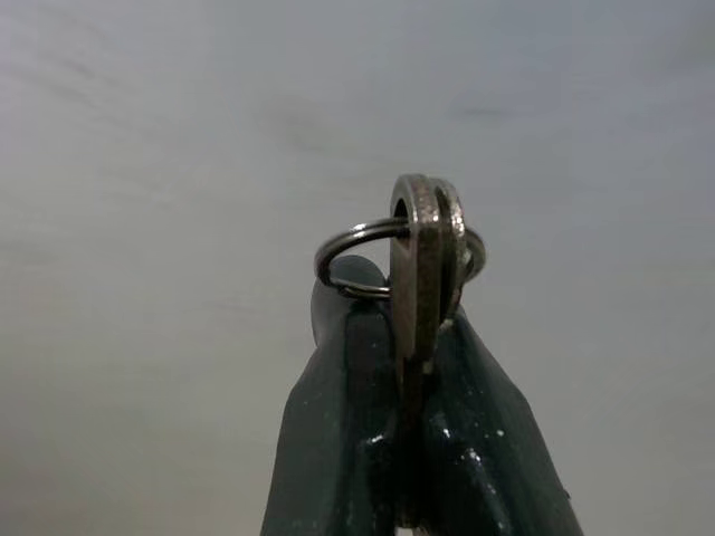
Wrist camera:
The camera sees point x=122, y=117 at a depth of 16.6 in.
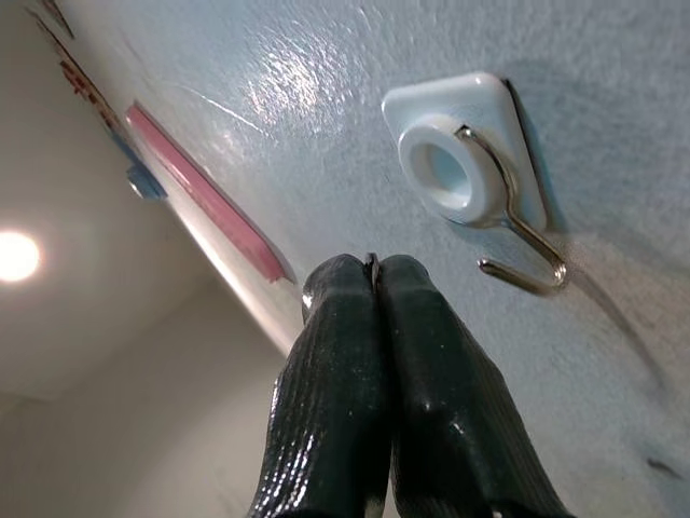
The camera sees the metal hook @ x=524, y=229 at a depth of 4.2 in.
